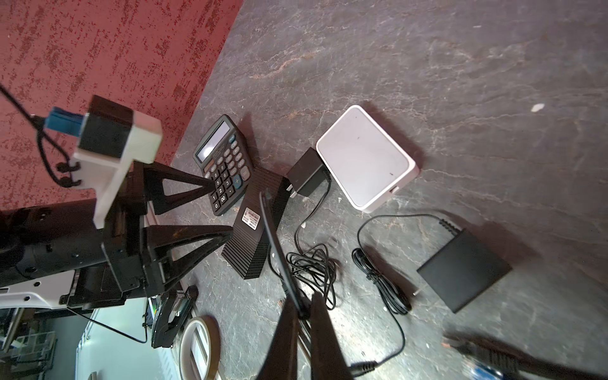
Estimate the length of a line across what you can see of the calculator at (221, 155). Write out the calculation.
Real span: about 15.0 cm
Edges: (211, 126), (237, 199)
Span in pixels = sqrt((237 - 211)^2 + (199 - 126)^2) = 77 px
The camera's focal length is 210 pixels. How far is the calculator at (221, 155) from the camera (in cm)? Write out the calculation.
Distance from the camera = focal length * real span / span in pixels = 210 * 15.0 / 77 = 40.9 cm
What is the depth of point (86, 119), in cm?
14.1
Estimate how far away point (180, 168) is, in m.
0.570
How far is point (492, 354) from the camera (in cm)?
14.7
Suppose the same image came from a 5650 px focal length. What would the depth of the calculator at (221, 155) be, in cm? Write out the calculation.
Distance from the camera = focal length * real span / span in pixels = 5650 * 15.0 / 77 = 1100.6 cm
